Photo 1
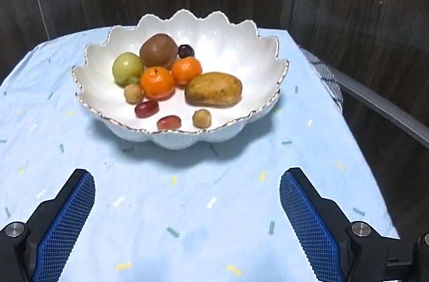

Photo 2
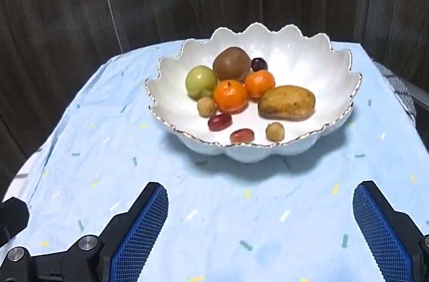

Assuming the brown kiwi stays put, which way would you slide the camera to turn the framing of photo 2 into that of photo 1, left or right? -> right
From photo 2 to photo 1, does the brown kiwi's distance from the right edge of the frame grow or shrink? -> grow
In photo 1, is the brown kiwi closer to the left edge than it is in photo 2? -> yes
